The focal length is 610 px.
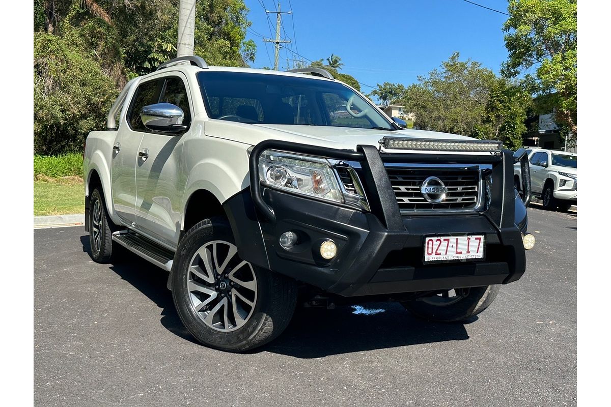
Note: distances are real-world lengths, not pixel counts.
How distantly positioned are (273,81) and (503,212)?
2.33 m

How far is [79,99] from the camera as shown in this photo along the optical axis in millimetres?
18125

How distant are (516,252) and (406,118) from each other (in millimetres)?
76251

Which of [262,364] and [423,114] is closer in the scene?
[262,364]

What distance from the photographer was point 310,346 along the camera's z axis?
4242mm

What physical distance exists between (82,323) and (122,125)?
7.17ft

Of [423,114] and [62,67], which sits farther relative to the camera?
[423,114]

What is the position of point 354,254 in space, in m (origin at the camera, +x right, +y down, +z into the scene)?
(0.26, 0.28, 3.33)

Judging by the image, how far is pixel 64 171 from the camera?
58.3ft

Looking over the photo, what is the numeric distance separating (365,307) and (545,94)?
89.0 feet

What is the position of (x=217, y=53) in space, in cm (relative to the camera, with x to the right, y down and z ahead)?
(-475, -814, 3306)

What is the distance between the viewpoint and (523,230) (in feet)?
13.0

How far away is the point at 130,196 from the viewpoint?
18.2 ft

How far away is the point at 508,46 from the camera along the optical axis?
30125mm

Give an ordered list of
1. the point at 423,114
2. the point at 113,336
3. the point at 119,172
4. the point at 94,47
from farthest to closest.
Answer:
the point at 423,114 → the point at 94,47 → the point at 119,172 → the point at 113,336

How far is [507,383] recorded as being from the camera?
3.68 metres

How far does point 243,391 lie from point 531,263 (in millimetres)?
5342

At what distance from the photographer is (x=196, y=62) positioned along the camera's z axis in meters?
5.29

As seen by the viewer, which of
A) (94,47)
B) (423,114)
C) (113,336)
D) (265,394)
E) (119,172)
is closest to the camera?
(265,394)

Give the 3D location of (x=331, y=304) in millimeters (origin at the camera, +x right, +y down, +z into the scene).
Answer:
(169, 653, 3930)

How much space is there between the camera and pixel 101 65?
23.4 metres

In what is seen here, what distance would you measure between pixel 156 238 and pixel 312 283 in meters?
2.17

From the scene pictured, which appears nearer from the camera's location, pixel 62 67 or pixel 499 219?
pixel 499 219
